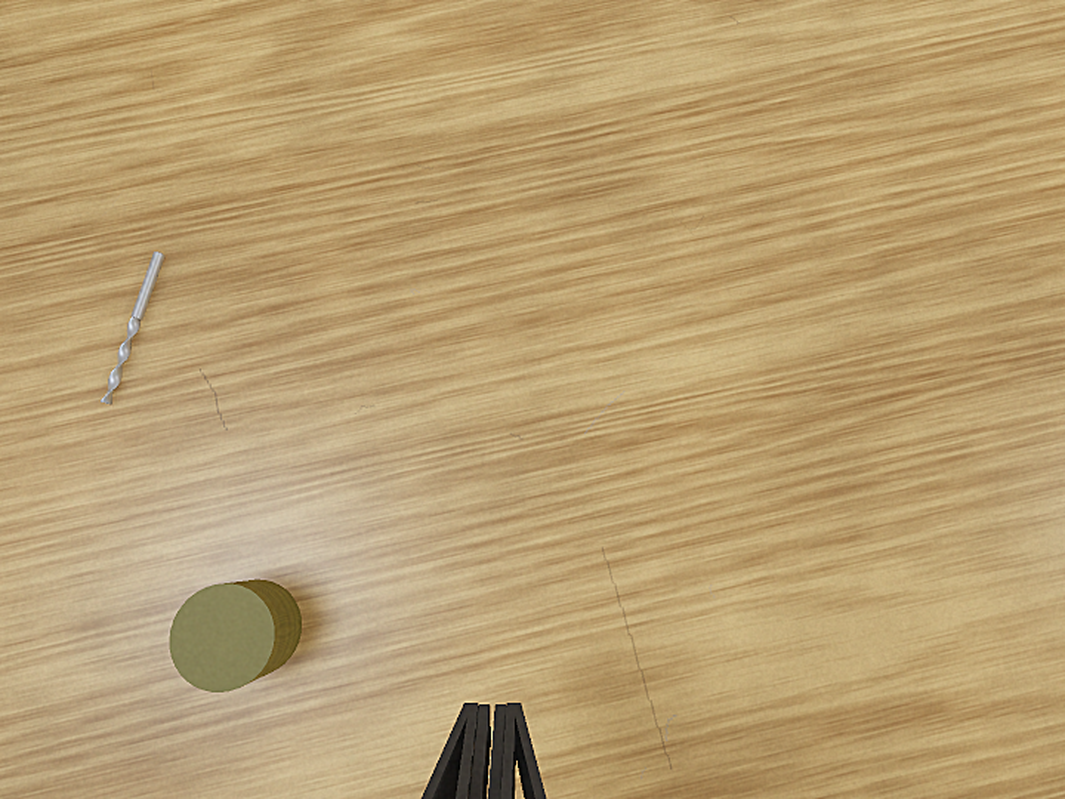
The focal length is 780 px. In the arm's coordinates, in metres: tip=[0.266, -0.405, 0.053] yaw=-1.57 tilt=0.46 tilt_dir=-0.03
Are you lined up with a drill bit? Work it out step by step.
Drill bit: pixel (135, 323)
Spot straight below the gripper: (504, 669)
Error right in the image ≈ -0.117 m
Error up in the image ≈ 0.107 m
Image right, in the arm's axes = (cos(yaw), sin(yaw)) = (cos(-1.57), sin(-1.57)) = (0.001, -1.000)
Image up, in the arm's axes = (-sin(yaw), cos(yaw)) = (1.000, 0.001)
Move = error right × image right + error up × image up = -0.117 × (0.001, -1.000) + 0.107 × (1.000, 0.001) = (0.107, 0.117) m
Target = tip + move = (0.266, -0.405) + (0.107, 0.117) = (0.373, -0.288) m
Length of the move = √(0.107² + 0.117²) = 0.159 m
Lined up (within 0.02 m)? 0.159 ≥ 0.02, so no
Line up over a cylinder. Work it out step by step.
Cylinder: pixel (234, 634)
Spot straight below the gripper: (504, 669)
Error right in the image ≈ -0.072 m
Error up in the image ≈ 0.013 m
Image right, in the arm's axes = (cos(yaw), sin(yaw)) = (cos(-1.57), sin(-1.57)) = (0.001, -1.000)
Image up, in the arm's axes = (-sin(yaw), cos(yaw)) = (1.000, 0.001)
Move = error right × image right + error up × image up = -0.072 × (0.001, -1.000) + 0.013 × (1.000, 0.001) = (0.013, 0.072) m
Target = tip + move = (0.266, -0.405) + (0.013, 0.072) = (0.279, -0.333) m
Length of the move = √(0.013² + 0.072²) = 0.073 m
Lined up to begin with (within 0.02 m)? 0.073 ≥ 0.02, so no
